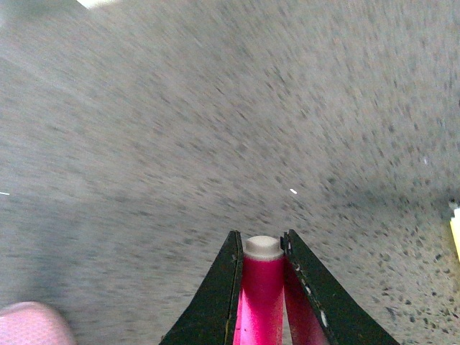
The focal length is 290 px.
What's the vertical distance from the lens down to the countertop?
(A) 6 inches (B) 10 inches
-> A
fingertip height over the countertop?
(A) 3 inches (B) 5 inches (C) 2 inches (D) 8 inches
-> C
